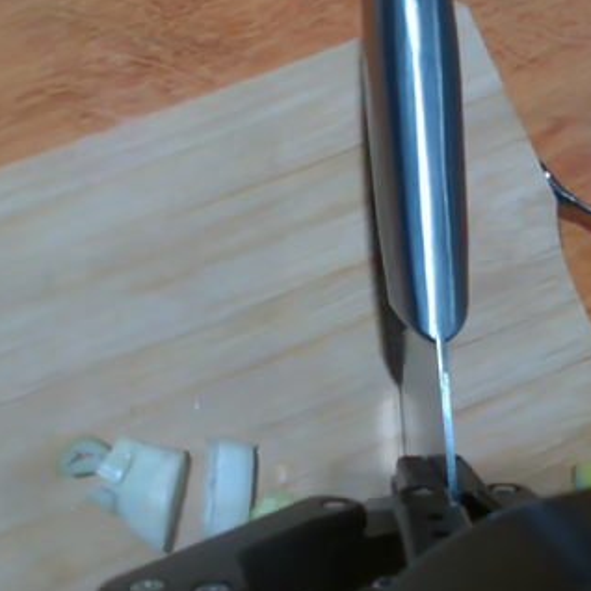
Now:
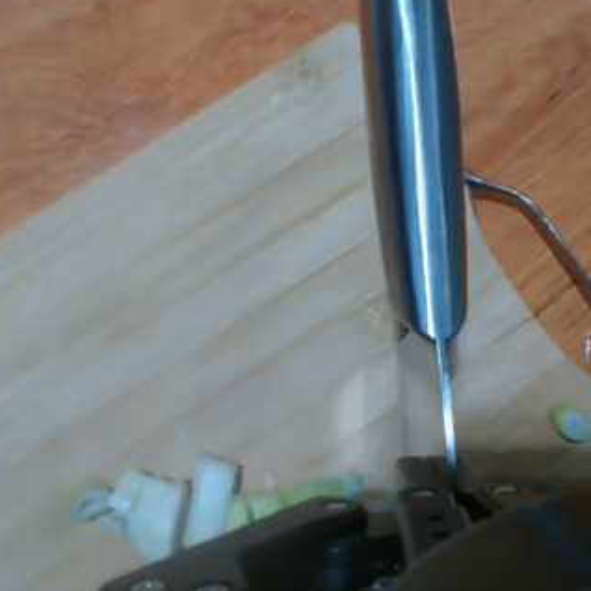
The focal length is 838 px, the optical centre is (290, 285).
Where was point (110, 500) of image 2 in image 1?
[102, 465]
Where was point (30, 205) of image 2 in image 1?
[76, 128]
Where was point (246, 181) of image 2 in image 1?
[316, 143]
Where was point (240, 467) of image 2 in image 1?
[256, 452]
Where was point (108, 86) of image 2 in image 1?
[183, 19]
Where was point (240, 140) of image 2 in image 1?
[317, 98]
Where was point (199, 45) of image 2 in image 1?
out of view
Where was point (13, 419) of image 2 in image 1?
[17, 351]
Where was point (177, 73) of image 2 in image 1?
[259, 19]
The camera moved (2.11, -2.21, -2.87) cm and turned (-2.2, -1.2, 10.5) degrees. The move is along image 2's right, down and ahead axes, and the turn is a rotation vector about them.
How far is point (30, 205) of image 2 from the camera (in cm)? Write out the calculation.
Same point in image 1: (76, 128)
Lens distortion: small
With the camera's turn undone = (76, 128) rotated by (2.2, 1.2, -10.5) degrees = (65, 136)
Shift in y = 136 - 205 = -69 px
Pixels from centre = 136 - 285 = -149 px
Depth = (focal length × move down - pixels from centre × move ahead) / shift = (838 × (-2.21) - (-149) × (-2.87)) / (-69) = (-1851.98 - 427.63) / (-69) = -2279.61 / (-69) = 33.0 cm
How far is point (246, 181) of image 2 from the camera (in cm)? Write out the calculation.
Same point in image 1: (316, 143)
Lens distortion: small
With the camera's turn undone = (316, 143) rotated by (2.2, 1.2, -10.5) degrees = (304, 106)
Shift in y = 106 - 181 = -75 px
Pixels from centre = 106 - 285 = -179 px
Depth = (focal length × move down - pixels from centre × move ahead) / shift = (838 × (-2.21) - (-179) × (-2.87)) / (-75) = (-1851.98 - 513.73) / (-75) = -2365.71 / (-75) = 31.5 cm
